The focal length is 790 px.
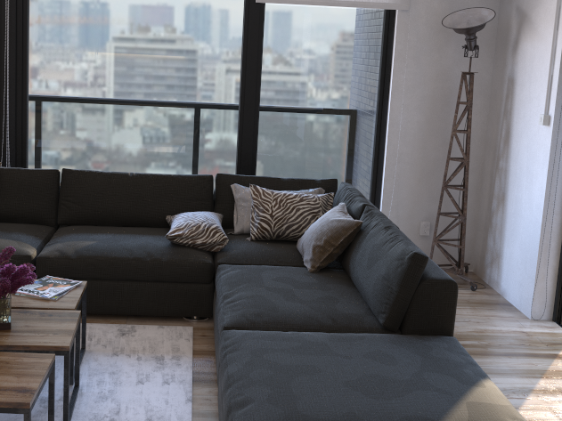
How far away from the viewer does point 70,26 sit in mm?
5167

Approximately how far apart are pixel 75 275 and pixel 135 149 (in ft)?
4.67

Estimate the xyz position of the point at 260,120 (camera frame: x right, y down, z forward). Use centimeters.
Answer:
(-14, -62, 544)

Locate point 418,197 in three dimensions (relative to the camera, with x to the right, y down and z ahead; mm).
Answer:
(952, -95, 5583)

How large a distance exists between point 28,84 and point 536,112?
326cm

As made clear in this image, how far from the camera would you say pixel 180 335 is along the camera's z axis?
411 centimetres

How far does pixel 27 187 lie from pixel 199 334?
1.52m

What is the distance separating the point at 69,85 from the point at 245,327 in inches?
105

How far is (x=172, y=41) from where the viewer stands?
17.3ft

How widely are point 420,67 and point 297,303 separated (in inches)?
96.6

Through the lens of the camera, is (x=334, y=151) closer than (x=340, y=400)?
No

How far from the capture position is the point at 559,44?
14.7 ft

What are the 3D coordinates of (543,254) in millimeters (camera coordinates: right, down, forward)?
(1516, 249, 4700)

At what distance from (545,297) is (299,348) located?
7.35 ft

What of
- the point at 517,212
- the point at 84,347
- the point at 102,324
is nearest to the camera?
the point at 84,347

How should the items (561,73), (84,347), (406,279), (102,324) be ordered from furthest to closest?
(561,73)
(102,324)
(84,347)
(406,279)

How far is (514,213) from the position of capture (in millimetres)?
5041

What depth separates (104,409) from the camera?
127 inches

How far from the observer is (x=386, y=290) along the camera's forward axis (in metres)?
3.44

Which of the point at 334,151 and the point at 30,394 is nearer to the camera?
the point at 30,394

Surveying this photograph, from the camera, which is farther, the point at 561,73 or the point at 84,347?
the point at 561,73

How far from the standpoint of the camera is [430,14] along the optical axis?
5327mm

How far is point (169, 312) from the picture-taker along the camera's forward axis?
429cm
